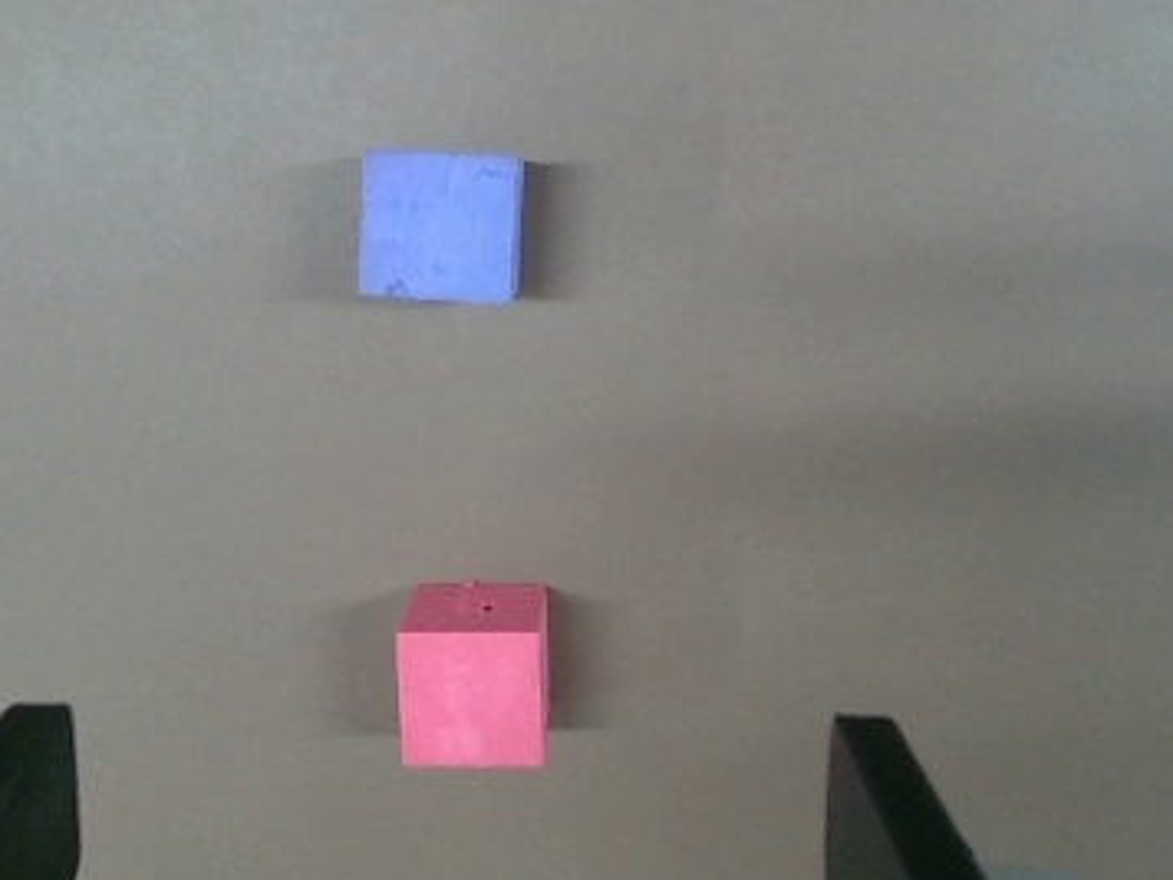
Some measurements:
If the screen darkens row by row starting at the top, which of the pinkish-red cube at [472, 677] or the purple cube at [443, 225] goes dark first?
The purple cube.
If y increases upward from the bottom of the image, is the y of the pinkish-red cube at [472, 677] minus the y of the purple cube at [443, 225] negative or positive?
Negative.
